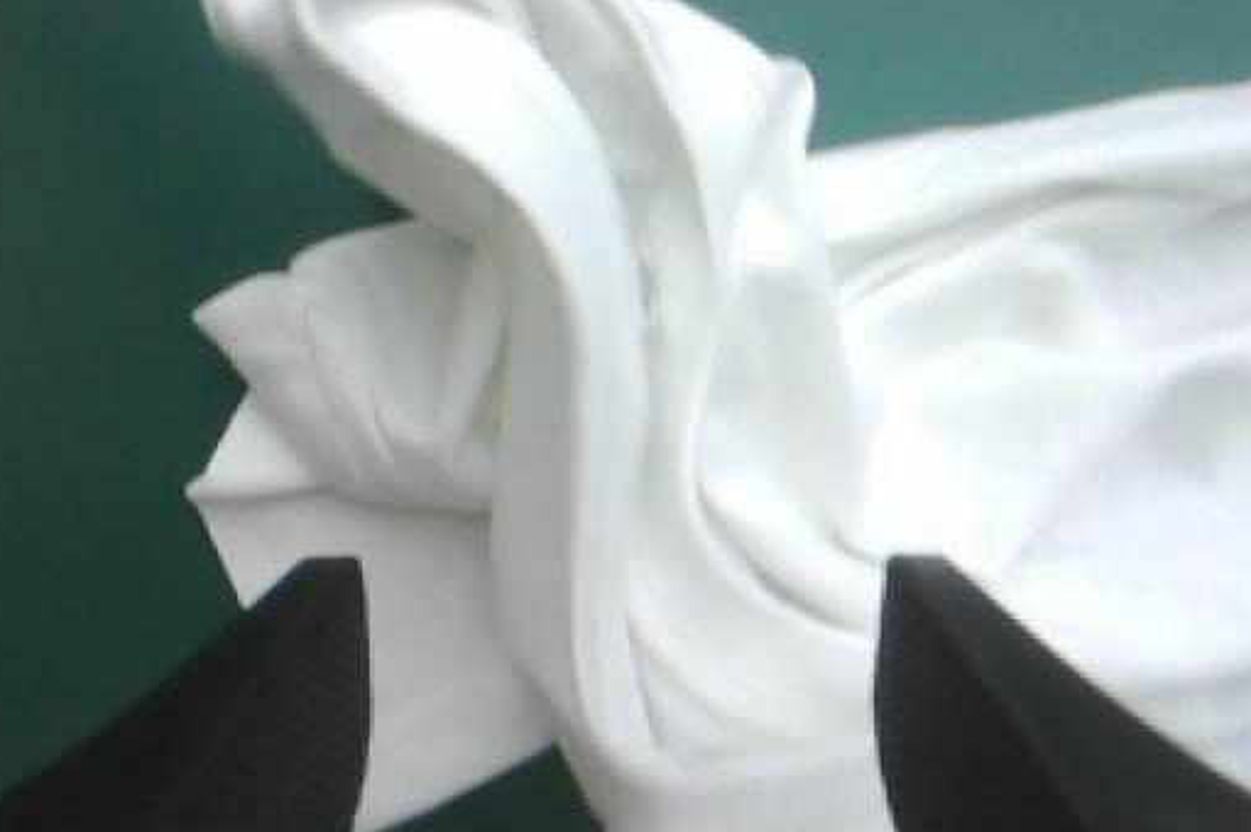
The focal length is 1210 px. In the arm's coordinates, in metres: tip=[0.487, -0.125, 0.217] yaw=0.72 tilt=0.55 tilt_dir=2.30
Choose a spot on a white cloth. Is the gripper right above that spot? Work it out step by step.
White cloth: at (669, 532)
Going straight down, the gripper lands at: (634, 597)
Error right in the picture ≈ 0.007 m
Error up in the picture ≈ 0.013 m
Picture right, in the arm's axes = (cos(yaw), sin(yaw)) = (cos(0.72), sin(0.72)) = (0.752, 0.659)
Picture up, in the arm's axes = (-sin(yaw), cos(yaw)) = (-0.659, 0.752)
Move = error right * picture right + error up * picture up = 0.007 * (0.752, 0.659) + 0.013 * (-0.659, 0.752) = (-0.003, 0.014) m
New position = tip + move = (0.487, -0.125) + (-0.003, 0.014) = (0.484, -0.111) m
Length of the move = sqrt((-0.003)^2 + 0.014^2) = 0.014 m
Lined up (within 0.02 m)? 0.014 < 0.02, so yes
